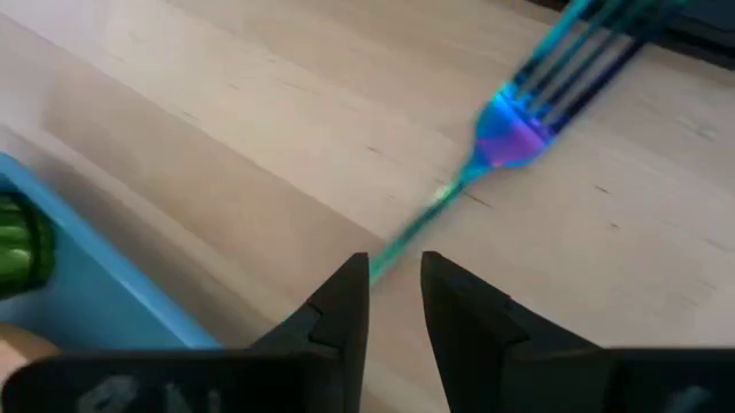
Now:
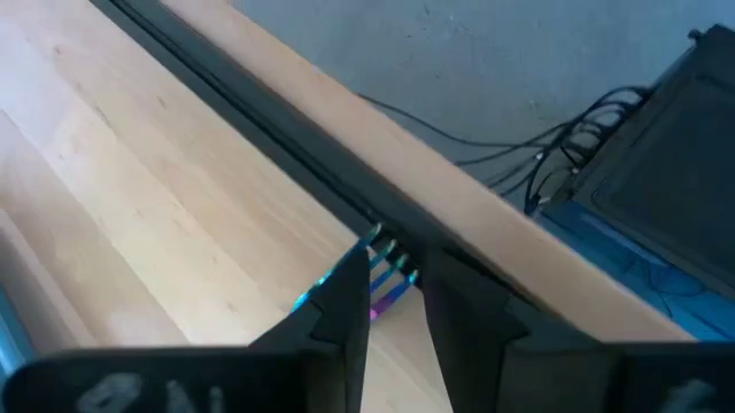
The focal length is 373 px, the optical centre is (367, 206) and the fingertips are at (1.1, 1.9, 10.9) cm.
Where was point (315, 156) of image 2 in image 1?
out of view
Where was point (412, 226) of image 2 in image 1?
out of view
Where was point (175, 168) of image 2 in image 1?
[267, 20]
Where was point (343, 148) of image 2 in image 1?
out of view
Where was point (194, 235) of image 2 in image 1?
[314, 89]
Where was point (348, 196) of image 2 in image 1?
out of view
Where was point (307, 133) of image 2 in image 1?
out of view
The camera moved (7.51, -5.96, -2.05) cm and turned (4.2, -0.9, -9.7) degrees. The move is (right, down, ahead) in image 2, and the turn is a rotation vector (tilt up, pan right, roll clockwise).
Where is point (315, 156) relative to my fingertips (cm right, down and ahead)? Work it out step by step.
Same point in image 1: out of view, so can't triangulate
Depth by eye ≈ 14.9 cm
Right of the camera = (x - centre x) · depth / focal length = (315 - 367) · 14.9 / 373 = -2.1 cm
Down from the camera = (y - centre y) · depth / focal length = (156 - 206) · 14.9 / 373 = -2.0 cm
From the fingertips = (right, down, depth) - fingertips = (-2.1, -2.0, 14.9) - (1.1, 1.9, 10.9) = (-3.2, -3.9, 4.0) cm
Would the fingertips close on that exact spot? no
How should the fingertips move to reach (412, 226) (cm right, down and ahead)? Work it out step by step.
Same point in image 1: out of view, so can't triangulate
Depth by eye ≈ 12.9 cm
Right of the camera = (x - centre x) · depth / focal length = (412 - 367) · 12.9 / 373 = 1.6 cm
Down from the camera = (y - centre y) · depth / focal length = (226 - 206) · 12.9 / 373 = 0.7 cm
From the fingertips = (right, down, depth) - fingertips = (1.6, 0.7, 12.9) - (1.1, 1.9, 10.9) = (0.5, -1.2, 2.0) cm
Would the fingertips close on that exact spot? no
